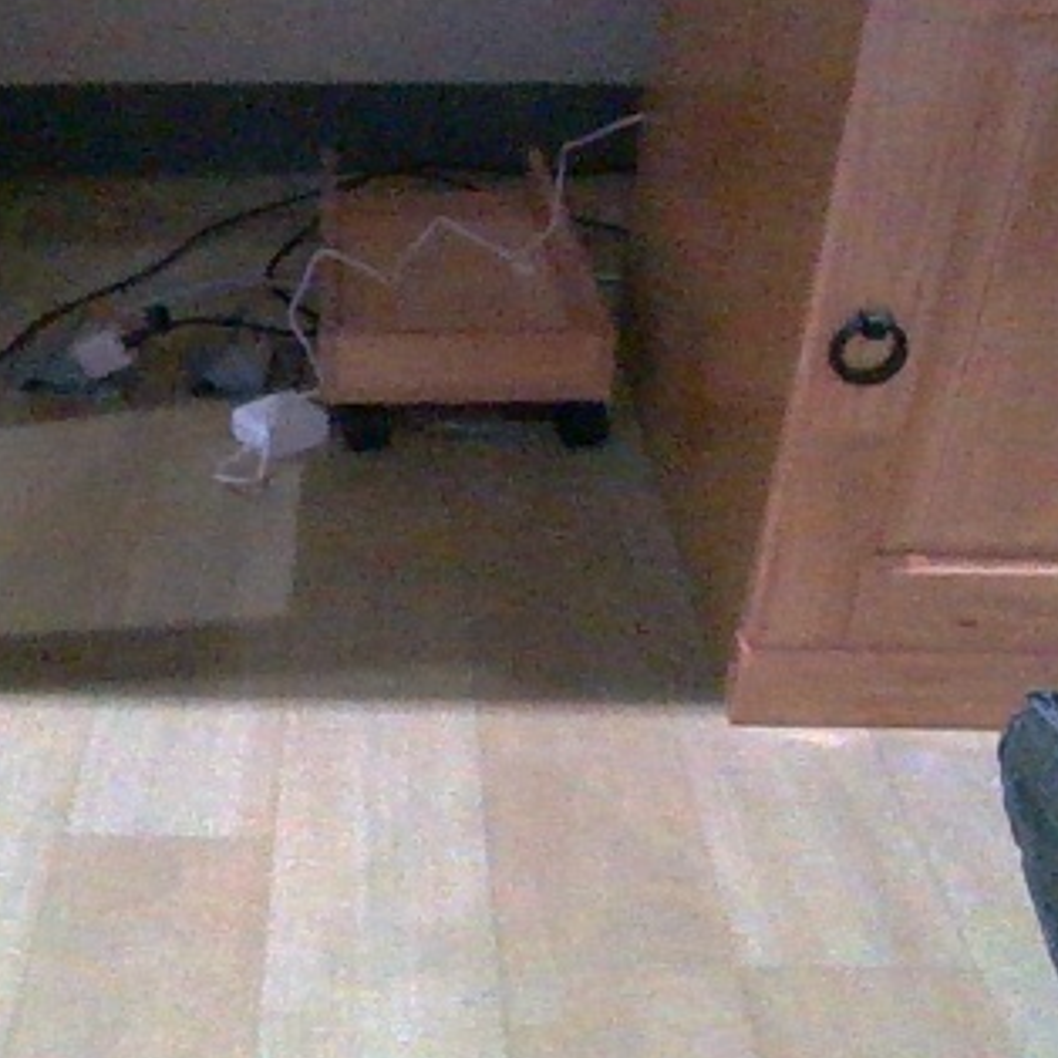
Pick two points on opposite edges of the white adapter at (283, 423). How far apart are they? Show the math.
Actual size ≈ 8.2 cm
Edge pixels: (235, 438), (326, 411)
Size in pixels = √((326 − 235)² + (438 − 411)²) = 95 px
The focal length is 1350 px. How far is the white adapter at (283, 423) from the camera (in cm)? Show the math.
Depth = focal length × actual size ÷ size in pixels = 1350 × 8.2 ÷ 95 = 116.5 cm
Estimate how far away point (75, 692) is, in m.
0.916
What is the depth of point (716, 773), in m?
0.846
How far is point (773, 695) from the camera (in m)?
0.877
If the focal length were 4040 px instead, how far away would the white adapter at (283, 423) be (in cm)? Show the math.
Depth = focal length × actual size ÷ size in pixels = 4040 × 8.2 ÷ 95 = 348.7 cm
